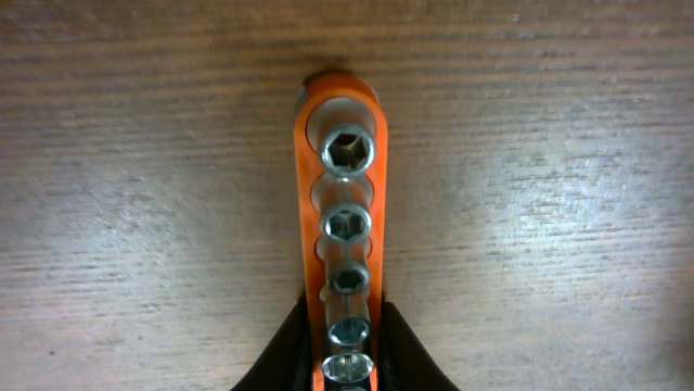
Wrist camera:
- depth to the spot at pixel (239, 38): 2.4 in
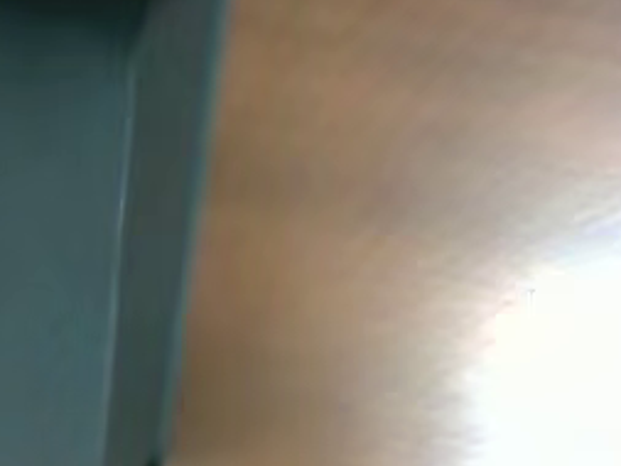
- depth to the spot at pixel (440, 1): 8.2 in
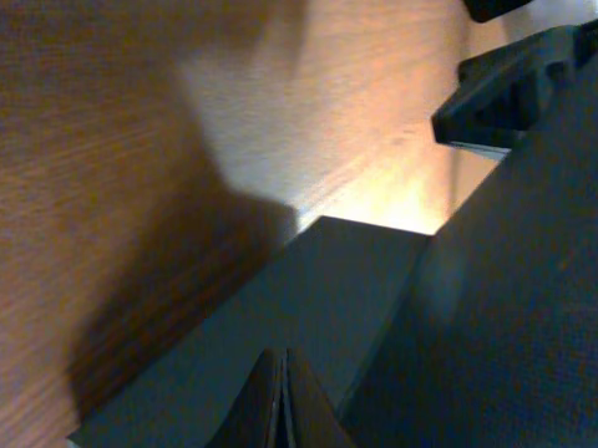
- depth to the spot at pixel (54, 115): 5.2 in
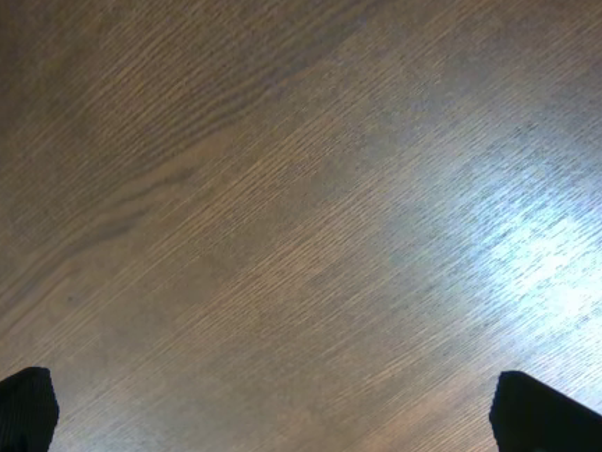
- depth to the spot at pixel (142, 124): 10.0 in
